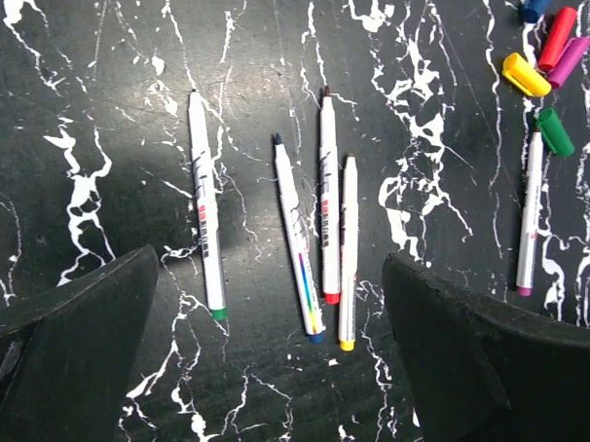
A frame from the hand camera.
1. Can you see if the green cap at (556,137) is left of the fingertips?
No
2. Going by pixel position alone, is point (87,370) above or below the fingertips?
Below
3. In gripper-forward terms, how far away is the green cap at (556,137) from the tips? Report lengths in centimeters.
14.6 cm
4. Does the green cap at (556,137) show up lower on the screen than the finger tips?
No
